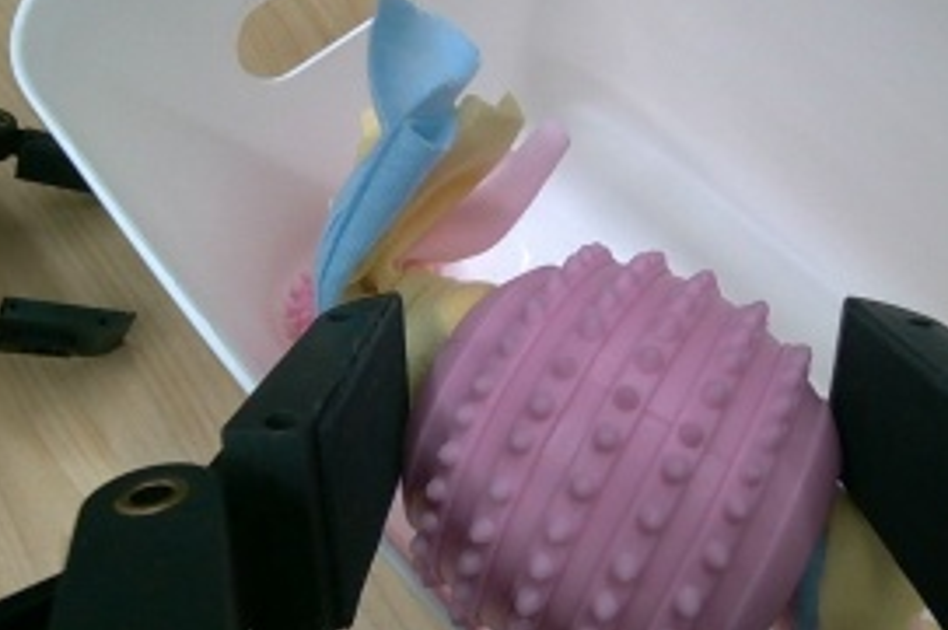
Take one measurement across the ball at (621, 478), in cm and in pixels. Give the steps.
True span ≈ 4.8 cm
Edges: (420, 393), (807, 556)
Span in the image = √((807 - 420)² + (556 - 393)²) = 420 px
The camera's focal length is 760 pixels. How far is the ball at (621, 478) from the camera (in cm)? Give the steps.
Depth = focal length × true span / span in the image = 760 × 4.8 / 420 = 8.7 cm
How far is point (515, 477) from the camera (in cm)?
8.5
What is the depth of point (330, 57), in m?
0.23
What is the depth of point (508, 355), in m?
0.09
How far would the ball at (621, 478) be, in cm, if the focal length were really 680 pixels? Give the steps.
Depth = focal length × true span / span in the image = 680 × 4.8 / 420 = 7.8 cm
